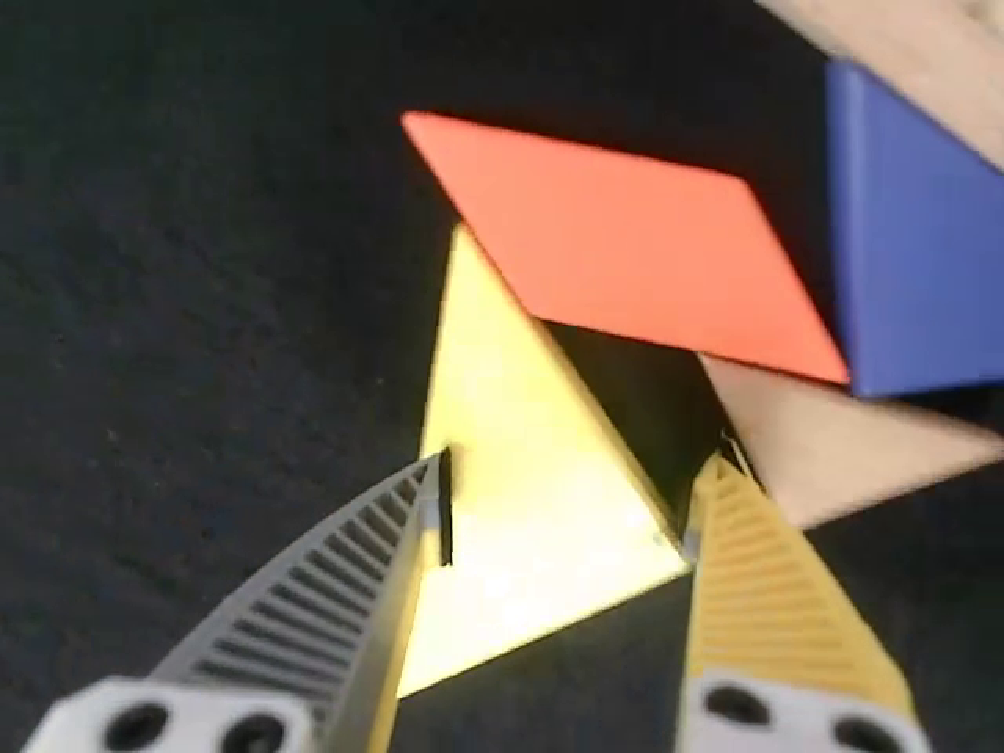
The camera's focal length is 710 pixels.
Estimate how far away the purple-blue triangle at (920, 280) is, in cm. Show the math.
True size ≈ 3.9 cm
Edges: (914, 107), (924, 389)
Apparent size = √((924 - 914)² + (389 - 107)²) = 282 px
Distance = focal length × true size / apparent size = 710 × 3.9 / 282 = 9.8 cm
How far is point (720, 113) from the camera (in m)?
0.100
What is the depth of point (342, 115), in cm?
10.6
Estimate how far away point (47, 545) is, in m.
0.144
